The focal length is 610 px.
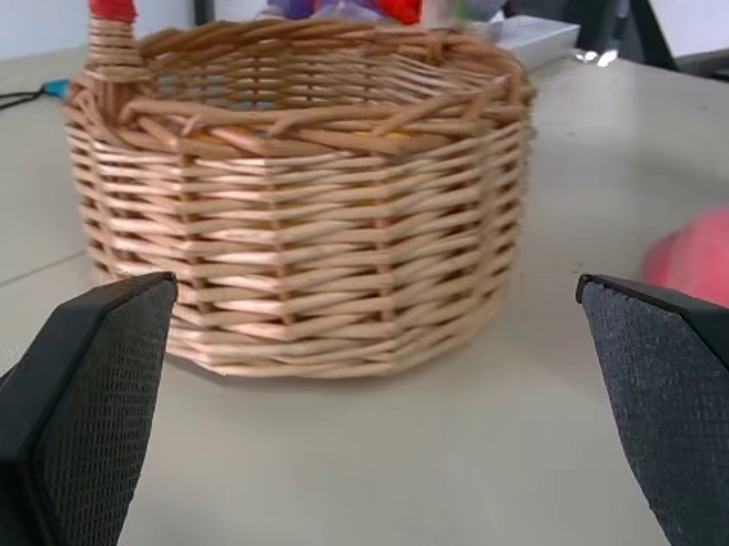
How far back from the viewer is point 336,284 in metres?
0.21

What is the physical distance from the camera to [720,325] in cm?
7.5

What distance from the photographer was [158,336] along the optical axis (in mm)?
93

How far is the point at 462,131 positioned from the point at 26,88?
19.11 inches

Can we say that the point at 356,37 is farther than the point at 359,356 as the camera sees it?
Yes

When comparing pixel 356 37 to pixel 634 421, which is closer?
pixel 634 421

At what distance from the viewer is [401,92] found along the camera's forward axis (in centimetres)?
34.3

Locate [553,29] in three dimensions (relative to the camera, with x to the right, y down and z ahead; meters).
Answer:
(0.229, -0.295, 0.736)

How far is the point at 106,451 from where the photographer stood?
0.07m

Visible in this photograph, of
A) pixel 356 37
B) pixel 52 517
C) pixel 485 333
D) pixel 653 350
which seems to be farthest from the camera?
pixel 356 37

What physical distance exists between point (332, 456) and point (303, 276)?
65 millimetres

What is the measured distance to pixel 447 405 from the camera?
24.0cm

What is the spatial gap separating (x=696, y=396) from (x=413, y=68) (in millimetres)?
288

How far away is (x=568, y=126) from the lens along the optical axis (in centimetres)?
53.9

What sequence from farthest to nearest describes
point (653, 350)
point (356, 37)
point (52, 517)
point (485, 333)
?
point (356, 37), point (485, 333), point (653, 350), point (52, 517)

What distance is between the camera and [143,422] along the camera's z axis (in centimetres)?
8.6

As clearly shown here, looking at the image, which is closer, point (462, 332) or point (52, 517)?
point (52, 517)

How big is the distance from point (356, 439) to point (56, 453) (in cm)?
16.9

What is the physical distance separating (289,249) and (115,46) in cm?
8.7

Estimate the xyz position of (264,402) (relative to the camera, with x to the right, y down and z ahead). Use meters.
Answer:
(-0.038, 0.050, 0.232)

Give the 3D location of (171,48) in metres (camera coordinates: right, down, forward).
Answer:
(-0.099, -0.115, 0.300)

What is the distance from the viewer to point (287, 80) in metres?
0.35

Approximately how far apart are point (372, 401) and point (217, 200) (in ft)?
0.33
